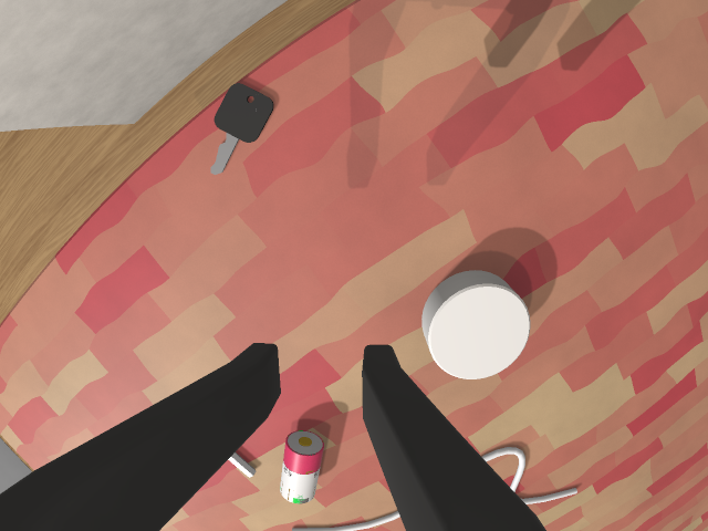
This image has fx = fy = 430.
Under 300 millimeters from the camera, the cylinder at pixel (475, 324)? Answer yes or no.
Yes
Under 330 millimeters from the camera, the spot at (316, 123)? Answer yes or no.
Yes
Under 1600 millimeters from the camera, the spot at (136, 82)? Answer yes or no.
Yes
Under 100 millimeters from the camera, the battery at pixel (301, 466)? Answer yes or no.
No
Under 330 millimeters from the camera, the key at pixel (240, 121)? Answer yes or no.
Yes
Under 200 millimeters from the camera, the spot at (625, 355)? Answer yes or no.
No
